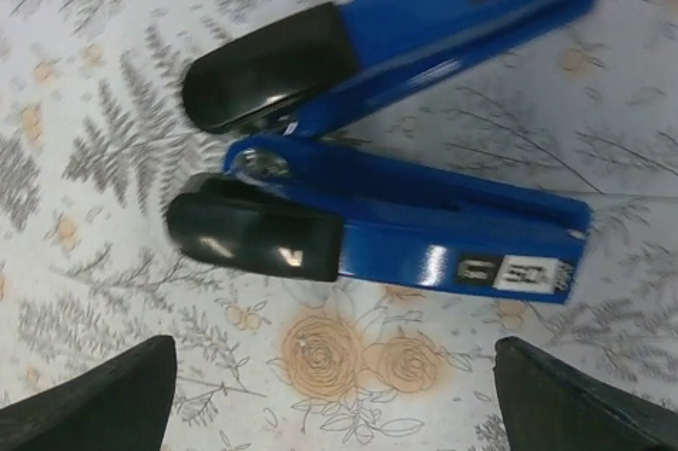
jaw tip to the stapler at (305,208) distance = 5.8cm
